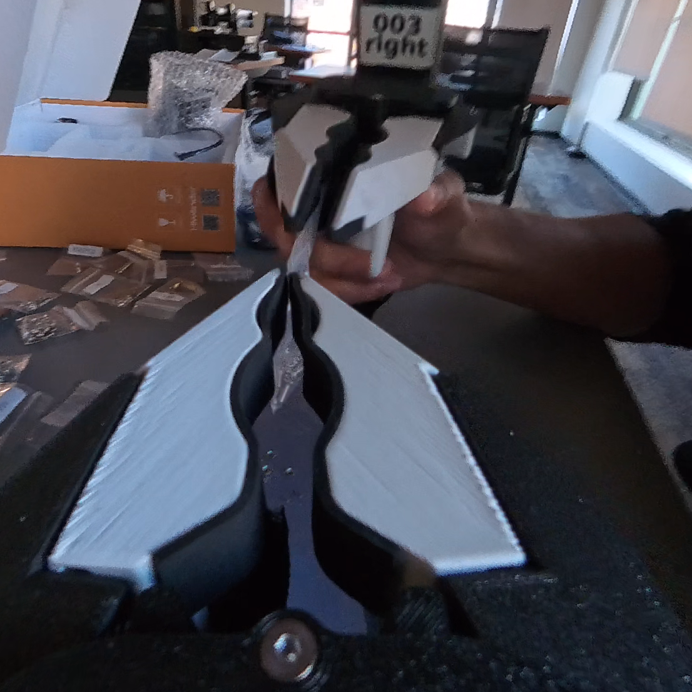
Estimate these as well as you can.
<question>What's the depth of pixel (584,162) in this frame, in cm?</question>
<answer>472.4 centimeters</answer>
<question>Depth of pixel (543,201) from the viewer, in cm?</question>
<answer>353.3 centimeters</answer>
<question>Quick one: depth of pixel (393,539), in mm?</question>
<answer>69 millimeters</answer>
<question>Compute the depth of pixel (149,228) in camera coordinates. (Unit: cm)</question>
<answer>45.5 centimeters</answer>
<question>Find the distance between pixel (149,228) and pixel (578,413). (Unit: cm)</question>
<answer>38.4 centimeters</answer>
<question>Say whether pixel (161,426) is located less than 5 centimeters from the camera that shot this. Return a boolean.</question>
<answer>False</answer>
